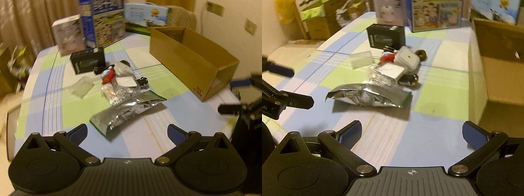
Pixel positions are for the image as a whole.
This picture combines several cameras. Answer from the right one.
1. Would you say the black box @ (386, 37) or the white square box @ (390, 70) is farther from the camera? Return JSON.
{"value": "black box"}
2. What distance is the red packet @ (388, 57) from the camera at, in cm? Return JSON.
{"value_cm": 44.2}
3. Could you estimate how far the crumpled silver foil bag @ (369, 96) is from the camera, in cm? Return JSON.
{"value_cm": 32.6}
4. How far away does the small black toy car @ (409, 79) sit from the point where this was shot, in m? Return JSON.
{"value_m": 0.389}
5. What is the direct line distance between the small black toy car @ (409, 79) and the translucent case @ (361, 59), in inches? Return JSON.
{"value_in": 7.2}
